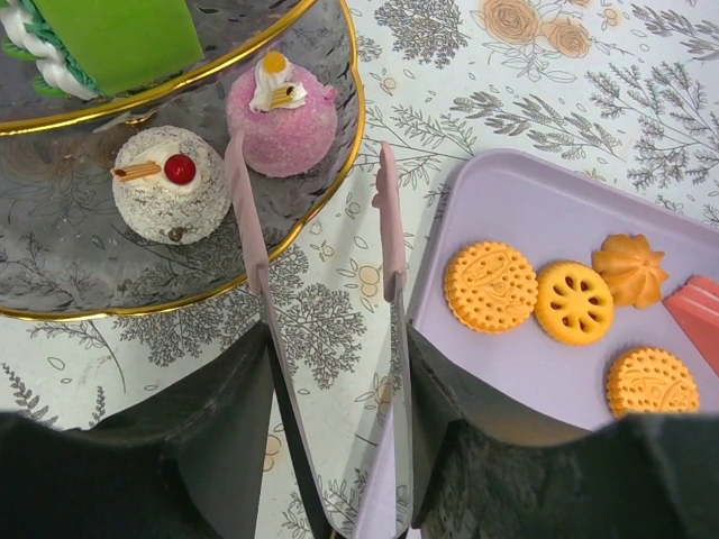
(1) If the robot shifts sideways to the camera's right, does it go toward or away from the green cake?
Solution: Away from
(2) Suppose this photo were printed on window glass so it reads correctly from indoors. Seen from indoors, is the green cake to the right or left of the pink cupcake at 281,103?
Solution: Left
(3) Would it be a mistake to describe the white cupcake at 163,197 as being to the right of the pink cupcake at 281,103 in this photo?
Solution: Yes
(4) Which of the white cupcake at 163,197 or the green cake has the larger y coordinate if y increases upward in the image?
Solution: The green cake
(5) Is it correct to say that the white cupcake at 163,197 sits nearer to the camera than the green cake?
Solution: No
